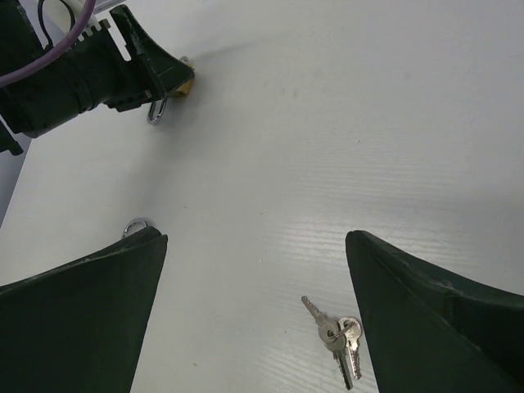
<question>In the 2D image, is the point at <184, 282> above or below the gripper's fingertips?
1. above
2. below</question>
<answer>2</answer>
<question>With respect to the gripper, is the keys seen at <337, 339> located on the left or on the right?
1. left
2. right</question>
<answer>2</answer>
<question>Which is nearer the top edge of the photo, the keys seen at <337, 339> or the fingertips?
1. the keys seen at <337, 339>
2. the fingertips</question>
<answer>2</answer>
